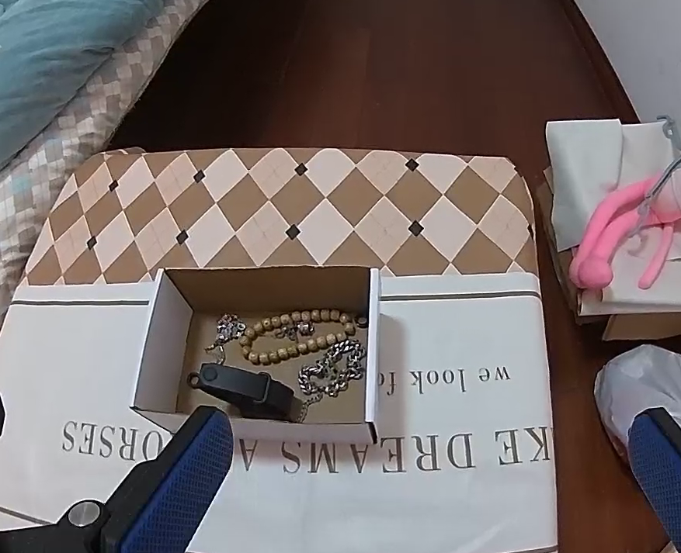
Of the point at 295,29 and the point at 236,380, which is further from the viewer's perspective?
the point at 295,29

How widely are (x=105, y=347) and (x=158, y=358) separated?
0.105 metres

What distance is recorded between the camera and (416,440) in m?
0.353

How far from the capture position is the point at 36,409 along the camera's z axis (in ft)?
1.302

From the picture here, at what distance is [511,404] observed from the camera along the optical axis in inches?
14.12

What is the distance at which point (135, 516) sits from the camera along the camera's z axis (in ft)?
0.241

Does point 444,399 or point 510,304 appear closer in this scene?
point 444,399

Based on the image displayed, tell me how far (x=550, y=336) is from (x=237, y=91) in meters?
1.086

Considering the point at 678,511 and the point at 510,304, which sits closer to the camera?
the point at 678,511

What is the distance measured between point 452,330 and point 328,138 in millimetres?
894

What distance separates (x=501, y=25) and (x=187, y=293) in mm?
1517

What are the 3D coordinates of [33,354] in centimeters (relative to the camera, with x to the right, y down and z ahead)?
(-33.2, 8.0, 42.8)

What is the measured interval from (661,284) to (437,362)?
0.516 meters

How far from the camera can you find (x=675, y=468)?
0.074 m

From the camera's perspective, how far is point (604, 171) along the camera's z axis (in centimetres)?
78.1

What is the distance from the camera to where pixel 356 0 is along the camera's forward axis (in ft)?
5.174

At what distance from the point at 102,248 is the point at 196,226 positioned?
117mm

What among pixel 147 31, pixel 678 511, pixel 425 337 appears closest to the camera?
pixel 678 511

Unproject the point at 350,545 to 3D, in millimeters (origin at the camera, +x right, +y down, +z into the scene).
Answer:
(0, 199, 316)

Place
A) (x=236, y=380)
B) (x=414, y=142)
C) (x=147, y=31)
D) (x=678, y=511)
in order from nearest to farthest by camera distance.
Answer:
(x=678, y=511) → (x=236, y=380) → (x=147, y=31) → (x=414, y=142)

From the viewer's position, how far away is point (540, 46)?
4.457 ft

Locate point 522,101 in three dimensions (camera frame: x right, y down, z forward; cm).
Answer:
(49.9, -50.0, 121.4)

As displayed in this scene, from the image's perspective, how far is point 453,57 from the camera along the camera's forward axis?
134.0 cm
